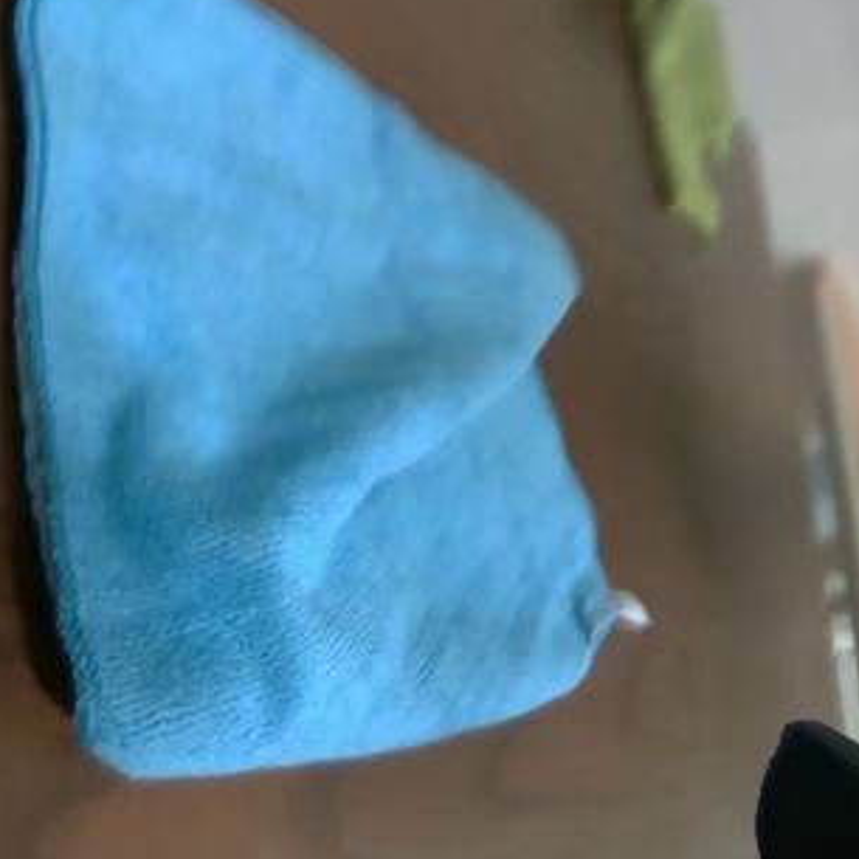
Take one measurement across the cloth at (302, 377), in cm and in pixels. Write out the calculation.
Actual span ≈ 22.2 cm
Opposite edges: (261, 5), (344, 756)
Apparent span = sqrt((344 - 261)^2 + (756 - 5)^2) = 756 px
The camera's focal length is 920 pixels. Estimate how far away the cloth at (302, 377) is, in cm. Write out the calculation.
Depth = focal length * actual span / apparent span = 920 * 22.2 / 756 = 27.0 cm
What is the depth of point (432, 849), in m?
0.293
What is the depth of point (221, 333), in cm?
24.5
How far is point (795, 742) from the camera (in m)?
0.090
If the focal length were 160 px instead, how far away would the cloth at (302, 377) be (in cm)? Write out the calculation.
Depth = focal length * actual span / apparent span = 160 * 22.2 / 756 = 4.7 cm
